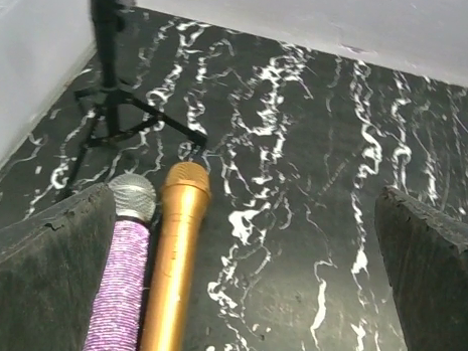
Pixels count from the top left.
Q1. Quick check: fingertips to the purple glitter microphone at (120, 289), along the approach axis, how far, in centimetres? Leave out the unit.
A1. 4.8

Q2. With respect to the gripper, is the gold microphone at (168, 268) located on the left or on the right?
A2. left

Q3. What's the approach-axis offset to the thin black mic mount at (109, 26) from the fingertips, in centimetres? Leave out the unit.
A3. 23.5

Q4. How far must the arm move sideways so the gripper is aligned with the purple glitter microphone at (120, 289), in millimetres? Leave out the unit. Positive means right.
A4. -101

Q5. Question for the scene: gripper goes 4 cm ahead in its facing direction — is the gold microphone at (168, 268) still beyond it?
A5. yes

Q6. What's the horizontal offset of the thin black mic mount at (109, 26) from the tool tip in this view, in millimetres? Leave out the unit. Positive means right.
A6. -120

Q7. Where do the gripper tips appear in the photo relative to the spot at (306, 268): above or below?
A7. above

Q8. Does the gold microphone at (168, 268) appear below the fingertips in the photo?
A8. yes

